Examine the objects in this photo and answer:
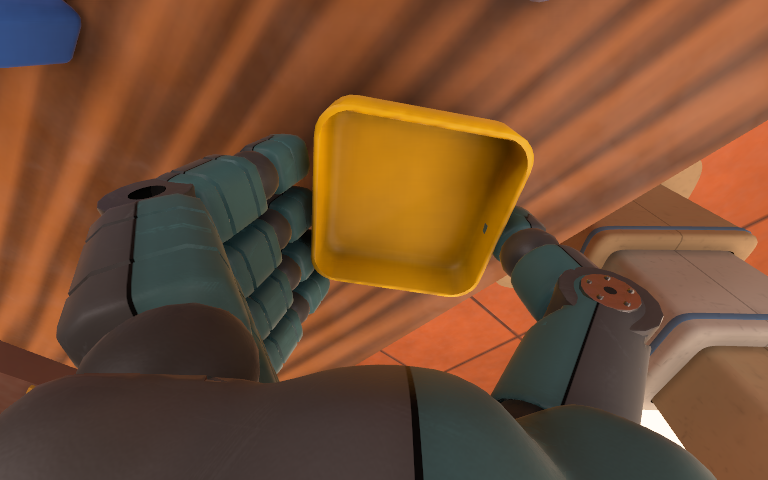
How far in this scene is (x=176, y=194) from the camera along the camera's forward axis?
0.084 m

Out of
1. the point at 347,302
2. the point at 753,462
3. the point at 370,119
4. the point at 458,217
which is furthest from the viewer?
the point at 753,462

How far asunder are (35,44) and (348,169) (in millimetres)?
157

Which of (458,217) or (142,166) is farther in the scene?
(142,166)

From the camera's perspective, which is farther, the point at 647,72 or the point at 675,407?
the point at 675,407

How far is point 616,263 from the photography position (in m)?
0.611

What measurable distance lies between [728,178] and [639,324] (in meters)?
1.455

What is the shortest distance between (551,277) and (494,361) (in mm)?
1781

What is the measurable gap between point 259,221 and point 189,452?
10.8cm

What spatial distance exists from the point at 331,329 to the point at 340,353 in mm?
41

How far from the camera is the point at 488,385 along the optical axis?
1809 mm

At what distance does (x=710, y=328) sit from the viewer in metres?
0.454

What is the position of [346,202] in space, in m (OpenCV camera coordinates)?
(-0.022, -0.022, 0.172)

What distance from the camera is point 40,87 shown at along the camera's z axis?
6.79 inches

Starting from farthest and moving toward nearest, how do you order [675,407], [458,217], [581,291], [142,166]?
[675,407], [142,166], [458,217], [581,291]

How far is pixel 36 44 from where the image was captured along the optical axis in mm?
138

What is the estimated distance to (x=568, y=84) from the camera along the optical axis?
0.531 ft

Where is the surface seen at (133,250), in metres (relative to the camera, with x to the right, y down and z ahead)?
(-0.053, 0.002, 0.061)

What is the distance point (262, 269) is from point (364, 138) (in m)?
0.082

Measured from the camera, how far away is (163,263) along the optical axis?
5.7cm

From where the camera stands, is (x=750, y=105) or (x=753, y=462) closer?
(x=750, y=105)

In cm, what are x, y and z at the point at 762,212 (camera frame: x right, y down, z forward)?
(139.8, -10.2, 107.2)

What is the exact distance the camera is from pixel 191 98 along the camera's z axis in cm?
17.3
